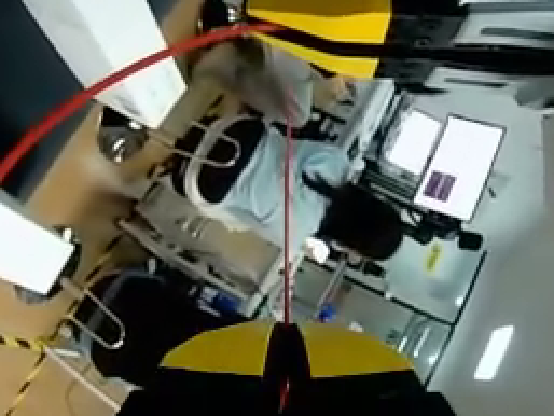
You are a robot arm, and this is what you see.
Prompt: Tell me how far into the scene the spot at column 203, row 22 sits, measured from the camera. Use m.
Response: Roughly 1.93 meters.

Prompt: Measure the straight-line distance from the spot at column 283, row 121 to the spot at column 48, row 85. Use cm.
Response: Straight line: 148 centimeters.

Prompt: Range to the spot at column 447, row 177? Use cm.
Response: It's roughly 239 centimeters from the lens.

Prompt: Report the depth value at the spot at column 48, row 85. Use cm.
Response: Approximately 43 centimeters.

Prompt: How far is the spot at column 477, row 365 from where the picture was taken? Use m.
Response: Its depth is about 4.43 meters.

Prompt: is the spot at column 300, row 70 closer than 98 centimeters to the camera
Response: No.

